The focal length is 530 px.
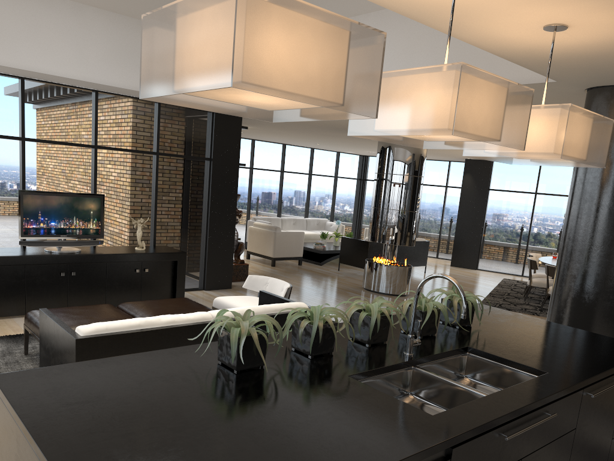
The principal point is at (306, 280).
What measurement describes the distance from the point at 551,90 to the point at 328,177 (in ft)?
35.6

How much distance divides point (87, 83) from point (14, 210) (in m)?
1.79

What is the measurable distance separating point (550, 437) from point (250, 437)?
1382mm

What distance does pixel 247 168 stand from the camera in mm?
13218

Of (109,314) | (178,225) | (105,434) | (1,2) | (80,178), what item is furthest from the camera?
(178,225)

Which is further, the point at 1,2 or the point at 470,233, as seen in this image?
the point at 470,233

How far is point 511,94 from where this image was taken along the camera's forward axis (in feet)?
7.00

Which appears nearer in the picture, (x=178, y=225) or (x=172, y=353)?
(x=172, y=353)

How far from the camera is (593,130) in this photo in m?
2.69

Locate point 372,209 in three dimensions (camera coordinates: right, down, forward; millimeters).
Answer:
(1159, -1271, 9343)

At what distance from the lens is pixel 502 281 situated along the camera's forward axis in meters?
11.9

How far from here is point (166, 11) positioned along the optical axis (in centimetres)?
154

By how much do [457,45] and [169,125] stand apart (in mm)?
4386

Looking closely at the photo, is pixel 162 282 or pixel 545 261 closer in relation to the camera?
pixel 162 282

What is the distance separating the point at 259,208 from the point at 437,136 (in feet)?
38.1

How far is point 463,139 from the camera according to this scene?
2339 mm

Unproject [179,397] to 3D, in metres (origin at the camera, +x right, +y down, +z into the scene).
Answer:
(-0.44, 0.40, 1.81)

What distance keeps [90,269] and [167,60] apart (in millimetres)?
5479

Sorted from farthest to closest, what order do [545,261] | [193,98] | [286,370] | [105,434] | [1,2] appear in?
[545,261] → [1,2] → [286,370] → [193,98] → [105,434]

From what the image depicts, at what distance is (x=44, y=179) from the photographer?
21.7ft

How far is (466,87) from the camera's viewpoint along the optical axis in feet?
6.33

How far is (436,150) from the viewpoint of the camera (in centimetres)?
1148

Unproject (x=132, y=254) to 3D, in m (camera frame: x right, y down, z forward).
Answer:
(-2.22, -0.34, 6.74)
